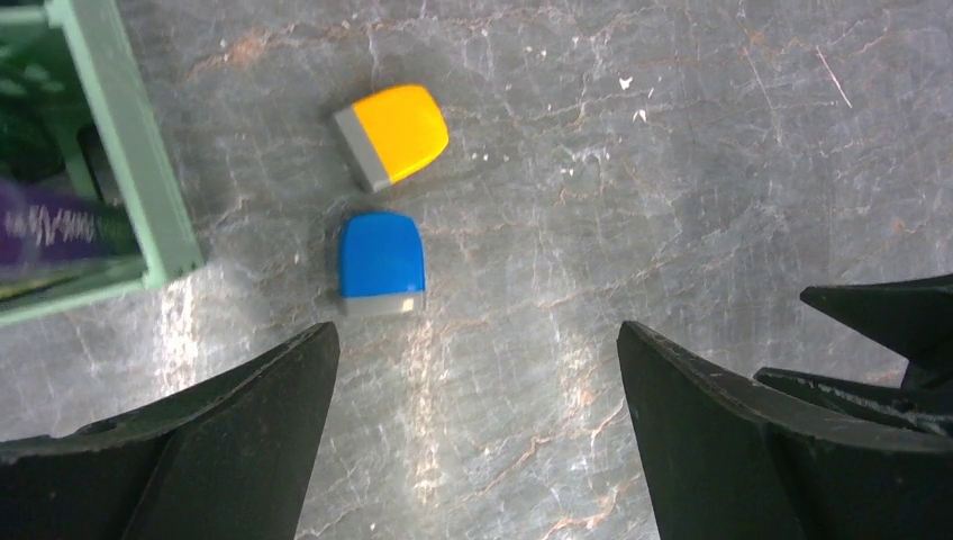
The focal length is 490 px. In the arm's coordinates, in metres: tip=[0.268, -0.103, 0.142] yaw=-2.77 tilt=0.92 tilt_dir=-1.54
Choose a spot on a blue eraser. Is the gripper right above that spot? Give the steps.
Blue eraser: pixel (382, 246)
Where the gripper would land: (393, 300)
Gap right in the picture ≈ -0.005 m
Gap up in the picture ≈ 0.028 m
Picture right, in the arm's axes = (cos(yaw), sin(yaw)) = (cos(-2.77), sin(-2.77)) = (-0.932, -0.363)
Picture up, in the arm's axes = (-sin(yaw), cos(yaw)) = (0.363, -0.932)
Move = gap right * picture right + gap up * picture up = -0.005 * (-0.932, -0.363) + 0.028 * (0.363, -0.932) = (0.015, -0.024) m
New position = tip + move = (0.268, -0.103) + (0.015, -0.024) = (0.283, -0.127) m
Distance to move = sqrt(0.015^2 + (-0.024)^2) = 0.028 m
Lined up (within 0.02 m)? 0.028 >= 0.02, so no
